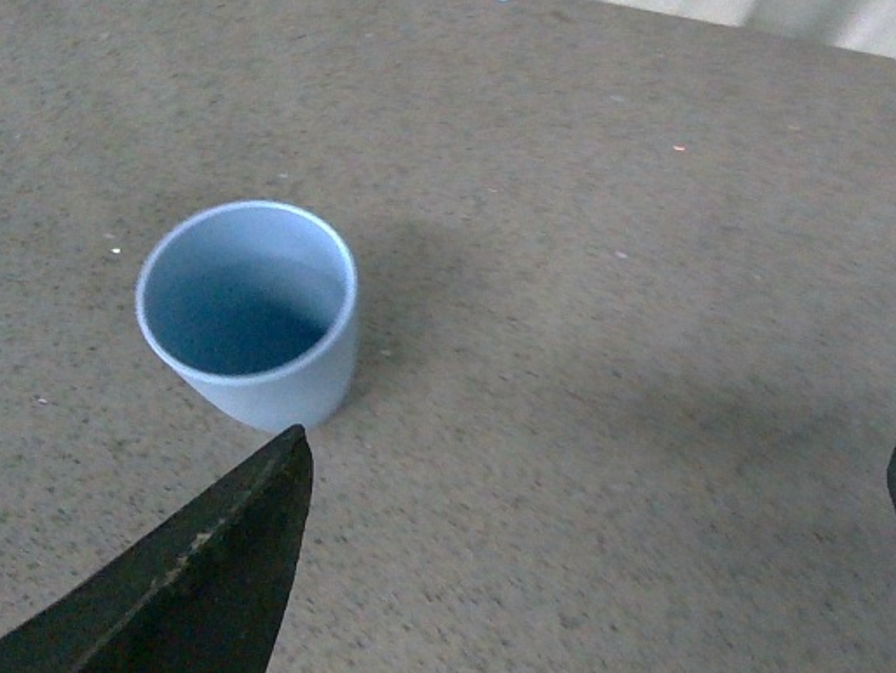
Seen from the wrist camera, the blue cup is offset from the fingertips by 13.4 centimeters to the left.
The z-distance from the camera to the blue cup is 30.6 centimeters.
